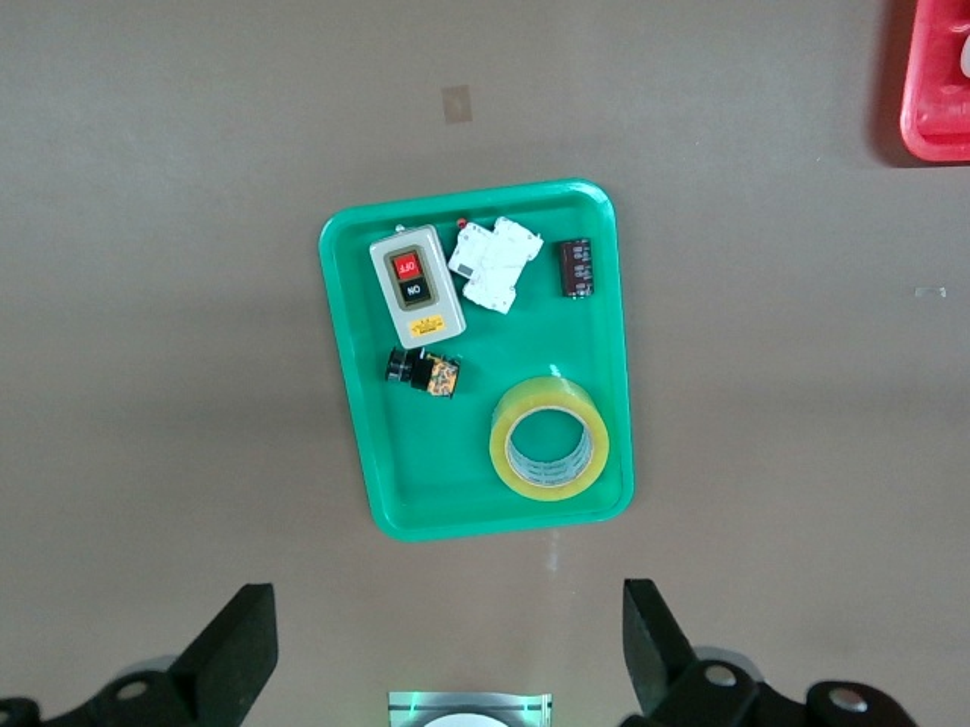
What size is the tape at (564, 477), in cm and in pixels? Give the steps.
Real size: about 11.8 cm
Opposite edges: (549, 377), (549, 500)
Apparent size = 500 - 377 = 123 px
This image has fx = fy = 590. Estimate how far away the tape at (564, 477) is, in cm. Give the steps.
Depth = focal length * real size / apparent size = 590 * 11.8 / 123 = 56.6 cm
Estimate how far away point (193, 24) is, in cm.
49.6
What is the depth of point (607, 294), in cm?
53.1
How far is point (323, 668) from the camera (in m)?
0.68
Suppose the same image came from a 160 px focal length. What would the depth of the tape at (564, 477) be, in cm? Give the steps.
Depth = focal length * real size / apparent size = 160 * 11.8 / 123 = 15.3 cm
